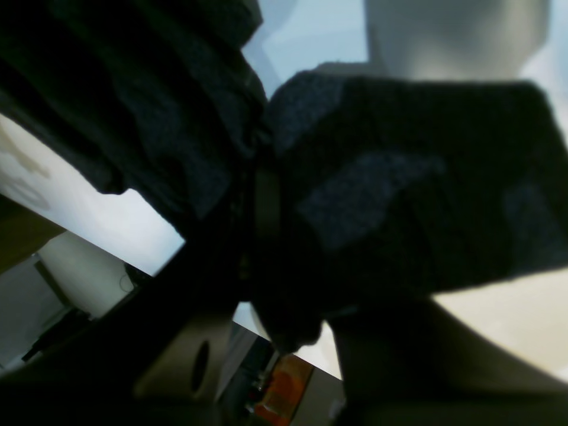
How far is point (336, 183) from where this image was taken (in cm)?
7.8

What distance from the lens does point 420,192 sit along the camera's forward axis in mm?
73

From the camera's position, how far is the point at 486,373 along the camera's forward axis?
5.1 centimetres

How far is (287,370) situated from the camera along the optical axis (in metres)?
1.702

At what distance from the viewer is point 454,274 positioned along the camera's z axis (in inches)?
2.83

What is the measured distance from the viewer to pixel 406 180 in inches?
2.89

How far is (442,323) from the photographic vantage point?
64mm

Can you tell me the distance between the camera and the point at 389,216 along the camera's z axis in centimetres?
7.4
